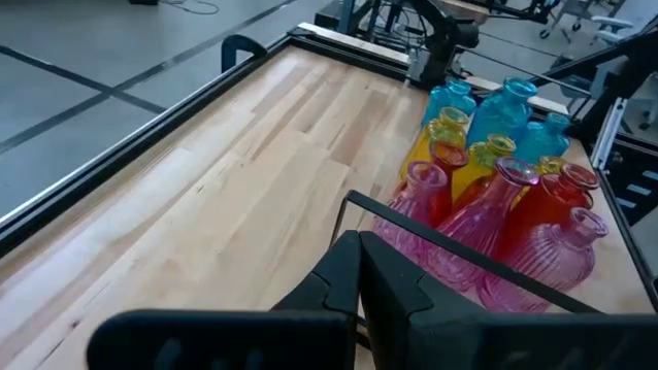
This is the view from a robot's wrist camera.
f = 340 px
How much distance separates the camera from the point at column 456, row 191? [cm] Estimated at 39.9 centimeters.
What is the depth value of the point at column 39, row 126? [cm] Depth: 169.6 centimeters.
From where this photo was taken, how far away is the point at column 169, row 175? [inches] Looks like 17.9 inches.
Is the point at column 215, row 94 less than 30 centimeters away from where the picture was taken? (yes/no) No
